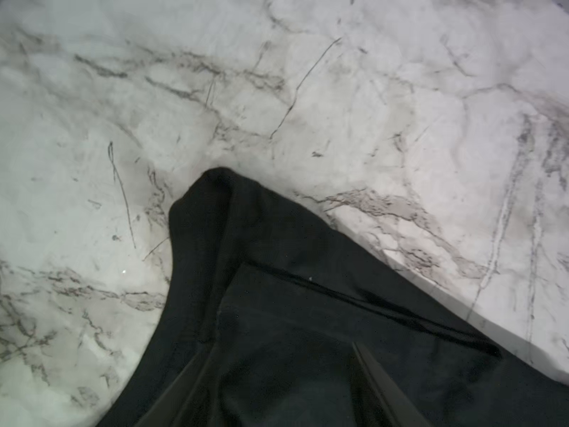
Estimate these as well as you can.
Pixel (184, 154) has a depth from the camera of 6.0 in.
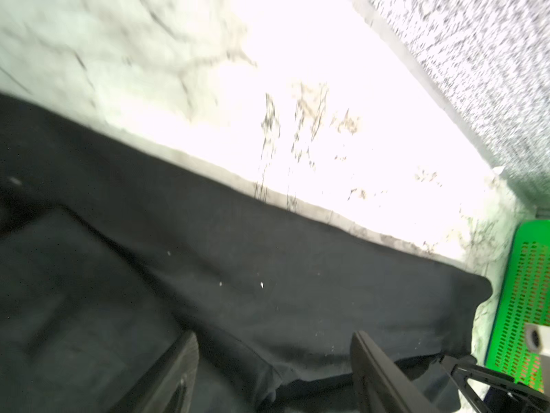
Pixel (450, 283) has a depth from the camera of 11.8 in.
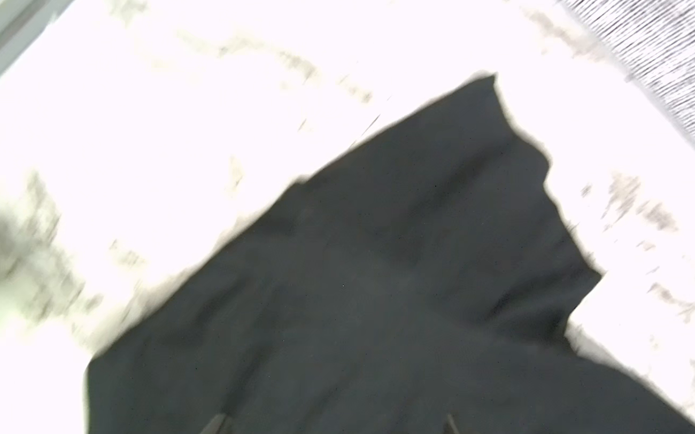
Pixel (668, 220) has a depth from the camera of 11.7 in.
